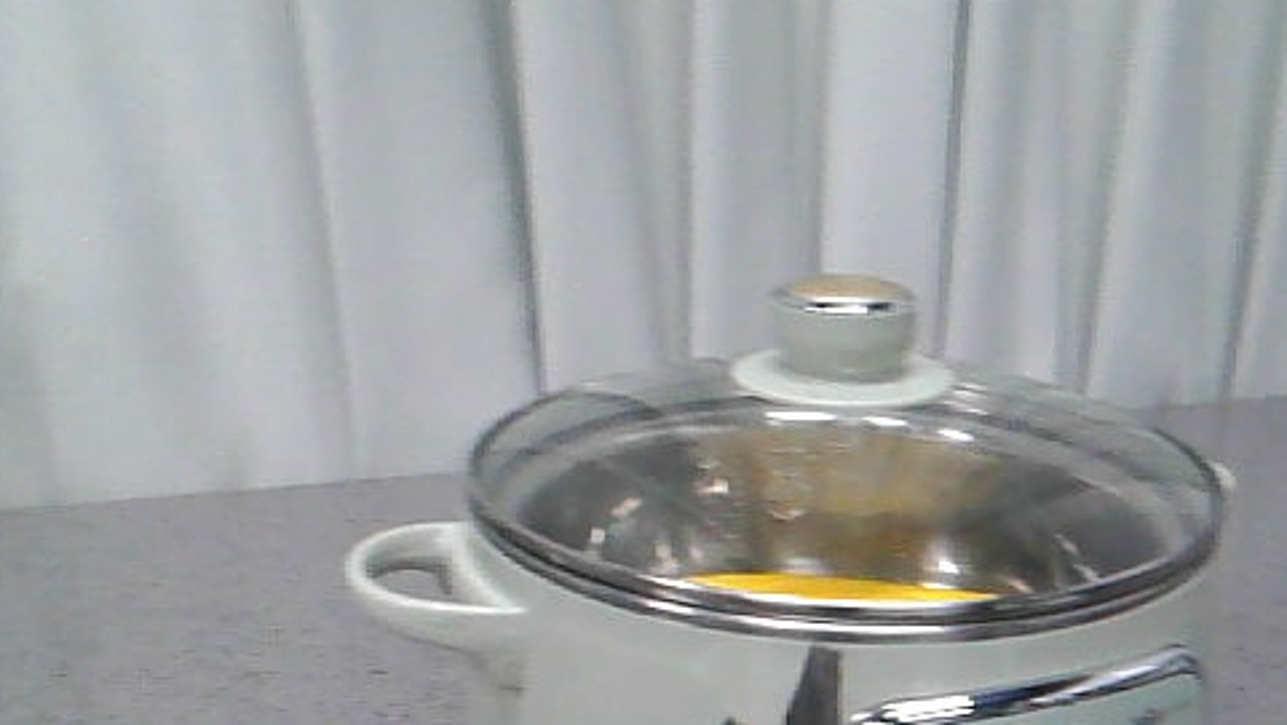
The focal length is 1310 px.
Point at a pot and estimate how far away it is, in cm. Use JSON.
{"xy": [1066, 710], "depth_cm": 33.1}
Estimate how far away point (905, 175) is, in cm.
87.0
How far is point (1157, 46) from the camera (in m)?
0.896
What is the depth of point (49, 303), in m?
0.711
